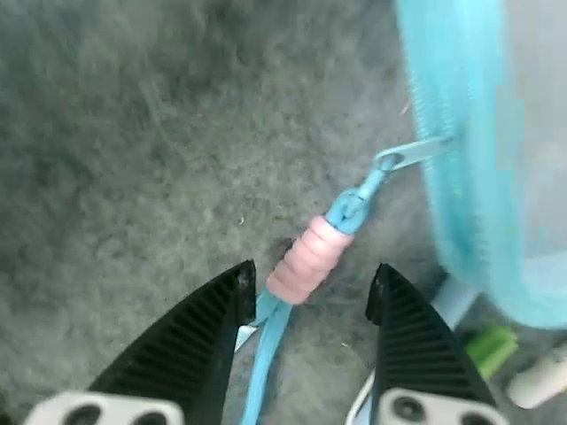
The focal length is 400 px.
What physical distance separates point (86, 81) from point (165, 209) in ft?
0.154

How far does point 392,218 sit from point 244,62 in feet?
0.236

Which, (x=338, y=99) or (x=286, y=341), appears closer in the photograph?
(x=338, y=99)

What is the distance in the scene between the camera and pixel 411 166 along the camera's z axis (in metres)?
0.136

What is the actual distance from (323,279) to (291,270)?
0.041 ft

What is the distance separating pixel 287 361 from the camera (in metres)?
0.154

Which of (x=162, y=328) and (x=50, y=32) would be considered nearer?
(x=162, y=328)

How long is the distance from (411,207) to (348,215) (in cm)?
2.3

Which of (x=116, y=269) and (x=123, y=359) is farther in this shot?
(x=116, y=269)

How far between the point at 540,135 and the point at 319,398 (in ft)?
0.414

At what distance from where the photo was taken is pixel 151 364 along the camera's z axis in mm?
87

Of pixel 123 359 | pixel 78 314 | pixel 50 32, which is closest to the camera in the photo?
pixel 123 359

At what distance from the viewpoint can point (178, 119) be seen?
13.0 centimetres

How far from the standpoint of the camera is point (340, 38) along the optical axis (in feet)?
0.414

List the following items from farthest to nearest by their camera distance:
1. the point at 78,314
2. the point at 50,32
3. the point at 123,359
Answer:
the point at 78,314, the point at 50,32, the point at 123,359

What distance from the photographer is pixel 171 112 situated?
13.0 centimetres

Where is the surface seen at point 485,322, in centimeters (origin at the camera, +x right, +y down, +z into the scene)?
(7.4, 4.2, 15.3)

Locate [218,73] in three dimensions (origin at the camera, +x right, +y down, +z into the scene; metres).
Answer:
(-0.023, -0.044, 0.127)

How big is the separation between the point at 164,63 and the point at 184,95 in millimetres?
11

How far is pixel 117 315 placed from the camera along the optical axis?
0.147 m

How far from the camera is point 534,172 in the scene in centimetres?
13.9

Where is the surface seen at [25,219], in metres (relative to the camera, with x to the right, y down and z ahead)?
(-0.091, 0.002, 0.137)

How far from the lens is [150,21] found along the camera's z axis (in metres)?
0.123
